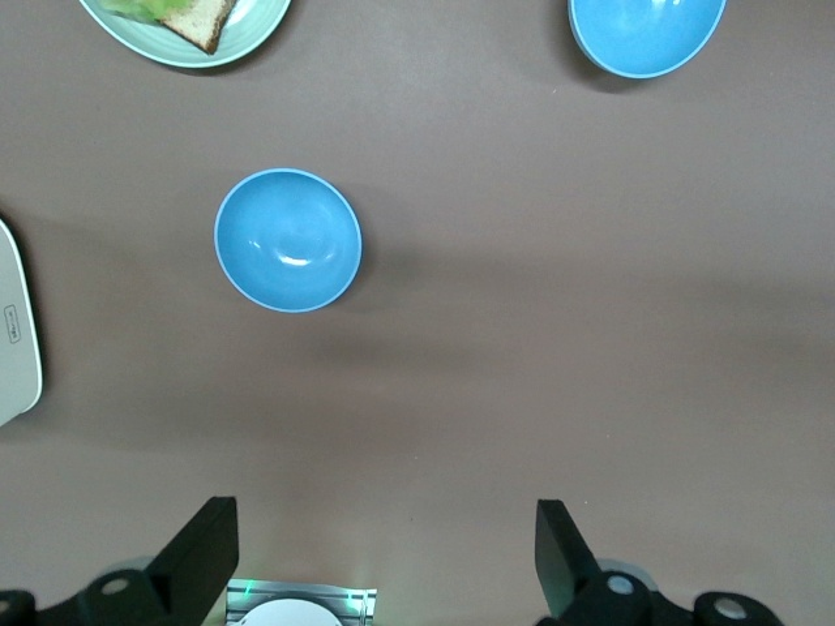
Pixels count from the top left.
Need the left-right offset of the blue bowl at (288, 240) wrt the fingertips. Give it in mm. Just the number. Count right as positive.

-121

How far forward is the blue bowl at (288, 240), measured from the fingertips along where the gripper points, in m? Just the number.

0.345

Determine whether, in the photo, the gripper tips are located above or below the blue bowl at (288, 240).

below

